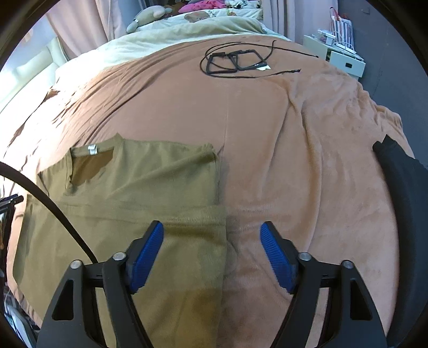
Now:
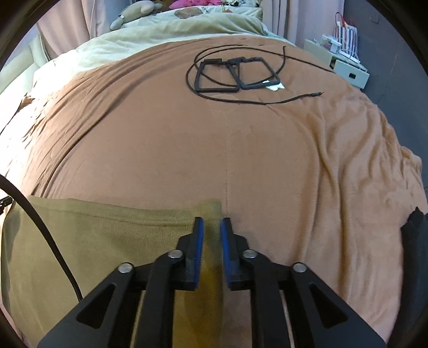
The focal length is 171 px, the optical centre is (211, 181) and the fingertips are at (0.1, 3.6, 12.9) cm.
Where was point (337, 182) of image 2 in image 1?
[301, 112]
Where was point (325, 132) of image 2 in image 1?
[297, 89]
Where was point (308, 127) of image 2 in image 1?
[282, 86]
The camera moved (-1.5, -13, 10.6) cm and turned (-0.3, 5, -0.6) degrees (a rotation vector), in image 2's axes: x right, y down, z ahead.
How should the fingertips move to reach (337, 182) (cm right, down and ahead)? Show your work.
Match in image 1: (301, 112)
Lens distortion: too large to triangulate
Depth ≈ 17.5 cm
Right of the camera ≈ 16.1 cm
Down from the camera ≈ 0.1 cm
From the fingertips = (right, down, depth) − fingertips = (16.1, 0.1, 17.5) − (0.1, 3.6, 12.9) = (16.0, -3.5, 4.6) cm
Between the fingers? no
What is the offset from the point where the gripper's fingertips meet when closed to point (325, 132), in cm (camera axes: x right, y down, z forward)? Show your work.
Match in image 1: (297, 89)
Lens distortion: large, but it has little effect on this depth
With the camera's turn undone = (297, 89) rotated by (0.3, -5, 0.6) degrees = (280, 92)
Shift in x = 280 − 325 = -45 px
Pixels from centre = 280 − 211 = 69 px
Depth = (focal length × move right − pixels from centre × move ahead) / shift = (171 × (-1.5) − 69 × 10.6) / (-45) = (-256.5 − 731.4) / (-45) = -987.9 / (-45) = 22.0 cm
Right of the camera ≈ 18.3 cm
Down from the camera ≈ -7.9 cm
From the fingertips = (right, down, depth) − fingertips = (18.3, -7.9, 22.0) − (0.1, 3.6, 12.9) = (18.2, -11.5, 9.1) cm
Between the fingers? no
